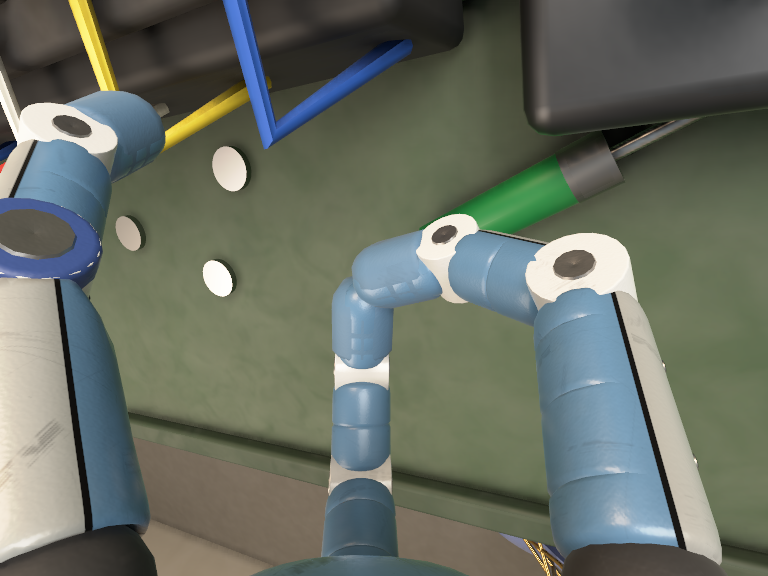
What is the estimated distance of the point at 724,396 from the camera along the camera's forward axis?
22.0 cm

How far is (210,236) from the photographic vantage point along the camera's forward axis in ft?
1.10

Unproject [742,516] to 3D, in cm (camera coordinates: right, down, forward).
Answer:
(19.7, 12.6, 23.7)

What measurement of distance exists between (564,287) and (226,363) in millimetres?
355

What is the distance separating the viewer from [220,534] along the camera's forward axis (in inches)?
82.81

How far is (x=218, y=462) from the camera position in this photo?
6.189 feet

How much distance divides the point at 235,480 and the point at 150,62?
200.9 cm

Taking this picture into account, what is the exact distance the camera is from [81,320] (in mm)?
61

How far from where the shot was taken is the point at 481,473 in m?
0.30

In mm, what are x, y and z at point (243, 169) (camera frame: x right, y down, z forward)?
(-95, -80, 292)

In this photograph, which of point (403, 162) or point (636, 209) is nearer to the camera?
point (636, 209)

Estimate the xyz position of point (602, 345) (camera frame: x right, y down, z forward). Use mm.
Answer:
(33, 9, 64)

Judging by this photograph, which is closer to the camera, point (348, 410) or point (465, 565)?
point (348, 410)

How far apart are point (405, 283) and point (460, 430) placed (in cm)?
22.0

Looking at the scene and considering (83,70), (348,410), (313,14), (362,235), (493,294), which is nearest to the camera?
(493,294)

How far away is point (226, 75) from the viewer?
0.627 ft

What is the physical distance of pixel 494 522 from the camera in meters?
0.29

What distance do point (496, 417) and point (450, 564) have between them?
1498mm

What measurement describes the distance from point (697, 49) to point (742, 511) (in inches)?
9.50

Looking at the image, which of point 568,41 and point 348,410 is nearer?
point 348,410

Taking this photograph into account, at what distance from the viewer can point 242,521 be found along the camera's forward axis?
197.4 centimetres

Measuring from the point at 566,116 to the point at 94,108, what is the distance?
0.493ft

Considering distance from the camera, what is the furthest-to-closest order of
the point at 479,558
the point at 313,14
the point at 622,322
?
the point at 479,558, the point at 313,14, the point at 622,322
